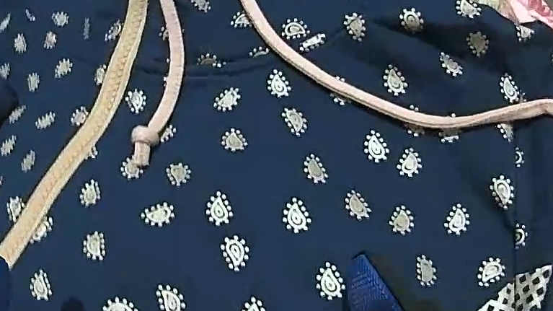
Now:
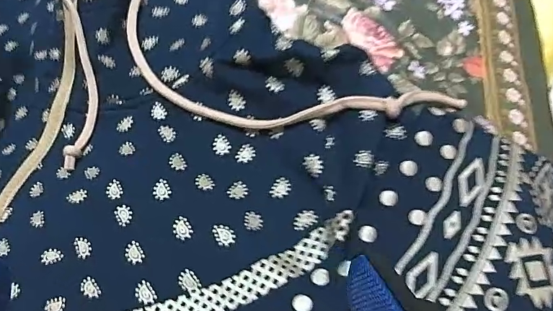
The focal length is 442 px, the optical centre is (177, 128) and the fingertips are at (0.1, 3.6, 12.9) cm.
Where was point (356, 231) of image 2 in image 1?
out of view
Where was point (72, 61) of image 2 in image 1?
out of view
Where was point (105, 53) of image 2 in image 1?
out of view
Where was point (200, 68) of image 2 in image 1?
[344, 25]
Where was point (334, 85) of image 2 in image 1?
[518, 75]
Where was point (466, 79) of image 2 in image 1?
out of view
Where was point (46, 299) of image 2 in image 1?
out of view
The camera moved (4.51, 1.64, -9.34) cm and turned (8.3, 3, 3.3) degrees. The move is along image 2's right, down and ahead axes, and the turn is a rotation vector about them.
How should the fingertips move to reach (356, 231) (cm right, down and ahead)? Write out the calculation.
Match in image 1: out of view, so can't triangulate
Estimated depth ≈ 19.7 cm
Right of the camera ≈ 8.6 cm
Down from the camera ≈ 5.0 cm
From the fingertips = (right, down, depth) - fingertips = (8.6, 5.0, 19.7) - (0.1, 3.6, 12.9) = (8.5, 1.4, 6.8) cm
Between the fingers? no
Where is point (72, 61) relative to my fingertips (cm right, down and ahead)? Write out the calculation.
Match in image 1: out of view, so can't triangulate
Estimated depth ≈ 31.5 cm
Right of the camera ≈ -7.7 cm
Down from the camera ≈ -4.9 cm
From the fingertips = (right, down, depth) - fingertips = (-7.7, -4.9, 31.5) - (0.1, 3.6, 12.9) = (-7.8, -8.5, 18.6) cm
Between the fingers? no
